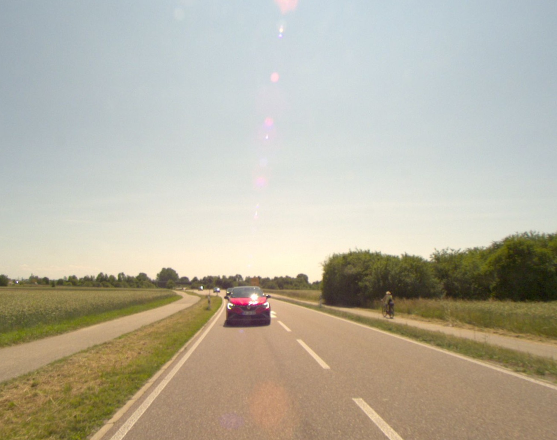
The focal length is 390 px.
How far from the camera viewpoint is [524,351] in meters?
12.5

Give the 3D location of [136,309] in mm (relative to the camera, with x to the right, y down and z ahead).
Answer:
(-10337, 6446, 26786)

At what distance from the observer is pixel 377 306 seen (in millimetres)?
32784

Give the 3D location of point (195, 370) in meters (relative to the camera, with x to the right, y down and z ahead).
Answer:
(-1.71, 3.06, 7.45)

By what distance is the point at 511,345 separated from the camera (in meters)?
13.8

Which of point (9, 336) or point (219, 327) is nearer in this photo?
point (9, 336)

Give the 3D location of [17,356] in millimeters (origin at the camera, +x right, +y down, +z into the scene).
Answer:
(-7313, 3748, 9841)

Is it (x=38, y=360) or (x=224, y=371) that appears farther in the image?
(x=38, y=360)

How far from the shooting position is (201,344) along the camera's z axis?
428 inches

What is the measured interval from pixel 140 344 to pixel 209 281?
44505 millimetres

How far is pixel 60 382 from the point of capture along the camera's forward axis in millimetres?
6504

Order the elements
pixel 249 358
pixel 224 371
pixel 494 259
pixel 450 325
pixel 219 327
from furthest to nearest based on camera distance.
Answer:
pixel 494 259, pixel 450 325, pixel 219 327, pixel 249 358, pixel 224 371

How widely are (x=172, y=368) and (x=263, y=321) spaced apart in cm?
992

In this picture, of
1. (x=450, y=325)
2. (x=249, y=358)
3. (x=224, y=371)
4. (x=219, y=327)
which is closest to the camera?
(x=224, y=371)

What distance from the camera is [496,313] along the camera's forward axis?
740 inches

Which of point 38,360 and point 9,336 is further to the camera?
point 9,336

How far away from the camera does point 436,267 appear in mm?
38060

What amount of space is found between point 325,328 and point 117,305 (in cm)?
1743

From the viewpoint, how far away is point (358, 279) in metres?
38.3

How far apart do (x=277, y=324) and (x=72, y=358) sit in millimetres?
8728

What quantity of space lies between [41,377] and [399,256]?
3619cm

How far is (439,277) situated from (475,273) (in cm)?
378

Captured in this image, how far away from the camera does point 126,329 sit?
656 inches
